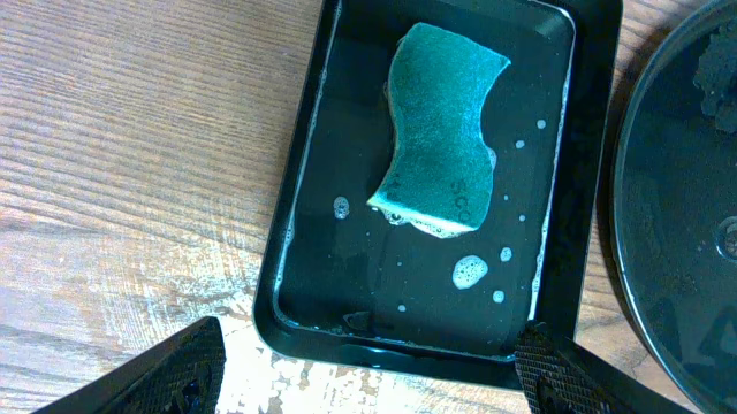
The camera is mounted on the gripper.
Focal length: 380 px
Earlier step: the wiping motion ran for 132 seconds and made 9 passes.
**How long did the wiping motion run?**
132 seconds

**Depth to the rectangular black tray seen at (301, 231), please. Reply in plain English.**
From the look of it, the rectangular black tray seen at (301, 231) is 9.2 inches from the camera.

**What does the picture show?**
A teal sponge and some soap suds lie in a rectangular black tray on a wood-grain surface, with a round dark container partly visible at the right and dark gripper tips at the bottom.

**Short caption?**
Teal sponge in a black tray

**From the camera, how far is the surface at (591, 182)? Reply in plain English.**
The depth at the surface at (591, 182) is 9.1 inches.

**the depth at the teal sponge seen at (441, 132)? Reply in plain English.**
In camera coordinates, the teal sponge seen at (441, 132) has a depth of 8.8 inches.

